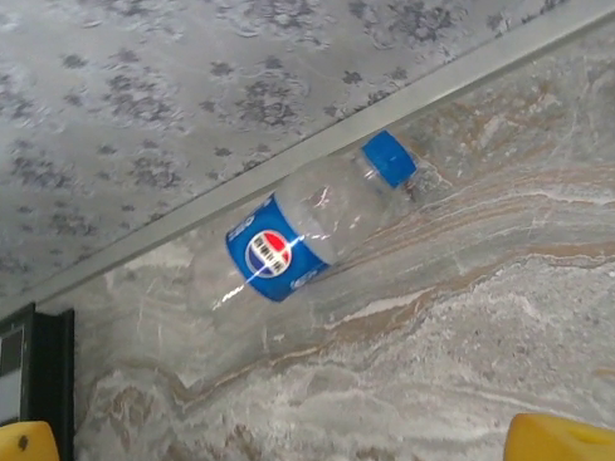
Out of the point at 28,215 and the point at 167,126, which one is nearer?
the point at 167,126

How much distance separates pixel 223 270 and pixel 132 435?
18.3 cm

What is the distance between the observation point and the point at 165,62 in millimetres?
296

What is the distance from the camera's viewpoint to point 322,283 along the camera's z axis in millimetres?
317

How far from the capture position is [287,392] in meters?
0.308

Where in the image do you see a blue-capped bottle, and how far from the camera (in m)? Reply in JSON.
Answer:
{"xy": [304, 225], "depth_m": 0.271}

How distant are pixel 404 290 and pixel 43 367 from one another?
0.333 metres

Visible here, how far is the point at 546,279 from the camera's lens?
0.811 feet

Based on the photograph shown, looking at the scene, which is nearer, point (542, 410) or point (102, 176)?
point (542, 410)

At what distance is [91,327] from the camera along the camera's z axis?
0.444m

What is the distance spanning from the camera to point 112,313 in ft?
1.415

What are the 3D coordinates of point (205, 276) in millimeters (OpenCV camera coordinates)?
(-62, 28, 294)

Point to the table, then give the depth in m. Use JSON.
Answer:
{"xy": [476, 330], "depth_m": 0.258}

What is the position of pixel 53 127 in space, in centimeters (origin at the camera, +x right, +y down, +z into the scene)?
(-17.4, -7.1, 32.9)

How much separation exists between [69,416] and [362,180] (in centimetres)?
34.0

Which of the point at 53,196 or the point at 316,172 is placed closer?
the point at 316,172

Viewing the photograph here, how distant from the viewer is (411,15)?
29.7 centimetres

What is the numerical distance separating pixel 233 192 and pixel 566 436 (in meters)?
0.352

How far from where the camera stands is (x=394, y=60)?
12.85 inches
